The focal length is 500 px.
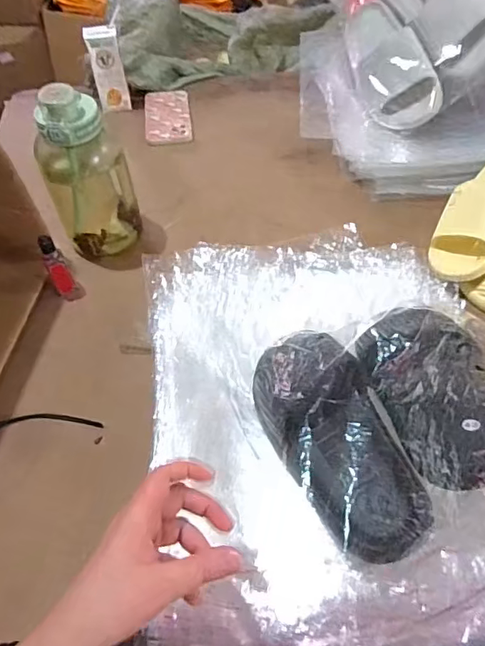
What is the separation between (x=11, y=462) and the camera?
549mm

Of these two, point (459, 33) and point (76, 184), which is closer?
point (76, 184)

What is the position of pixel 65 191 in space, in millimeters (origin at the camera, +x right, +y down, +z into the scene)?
(-238, -175, 692)

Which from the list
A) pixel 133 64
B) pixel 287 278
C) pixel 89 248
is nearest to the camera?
pixel 287 278

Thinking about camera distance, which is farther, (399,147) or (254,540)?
(399,147)

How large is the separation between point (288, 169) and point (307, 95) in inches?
8.14

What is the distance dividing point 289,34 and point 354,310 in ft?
3.296

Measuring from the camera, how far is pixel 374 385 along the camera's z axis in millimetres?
450

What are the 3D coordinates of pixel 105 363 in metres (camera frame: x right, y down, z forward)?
(-0.175, 0.053, 0.638)

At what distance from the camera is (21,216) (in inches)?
27.41

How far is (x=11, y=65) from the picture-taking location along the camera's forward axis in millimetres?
2237

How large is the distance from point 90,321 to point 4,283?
0.436ft

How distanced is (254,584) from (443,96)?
82.3 cm

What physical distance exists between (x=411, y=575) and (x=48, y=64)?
2.447 m

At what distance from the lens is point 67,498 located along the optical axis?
53.0 cm

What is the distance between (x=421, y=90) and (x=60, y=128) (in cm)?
58.5

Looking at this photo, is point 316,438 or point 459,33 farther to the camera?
point 459,33

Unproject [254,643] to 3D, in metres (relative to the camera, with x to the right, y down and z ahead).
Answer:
(0.010, 0.270, 0.401)

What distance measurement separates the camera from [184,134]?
3.070ft

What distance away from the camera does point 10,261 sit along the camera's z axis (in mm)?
724

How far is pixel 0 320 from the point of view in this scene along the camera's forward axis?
0.649m

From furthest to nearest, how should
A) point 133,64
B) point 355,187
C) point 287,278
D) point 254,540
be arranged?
point 133,64, point 355,187, point 287,278, point 254,540

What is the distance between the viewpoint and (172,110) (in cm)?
98.9
